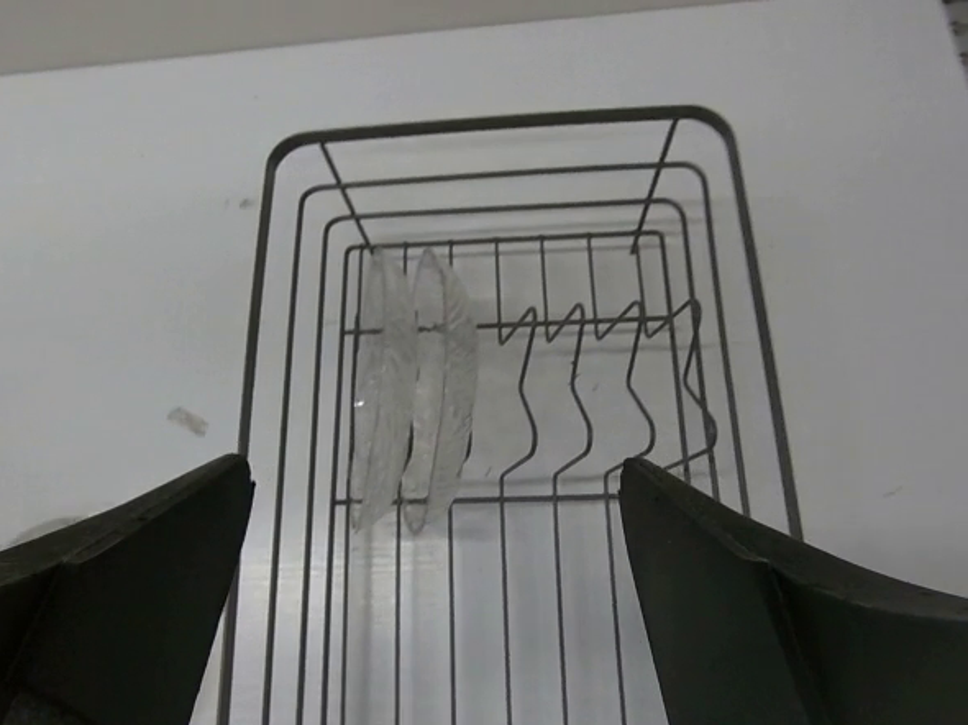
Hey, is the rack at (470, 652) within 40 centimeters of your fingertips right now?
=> yes
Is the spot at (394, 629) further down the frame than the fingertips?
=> yes
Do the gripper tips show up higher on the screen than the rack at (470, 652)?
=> yes
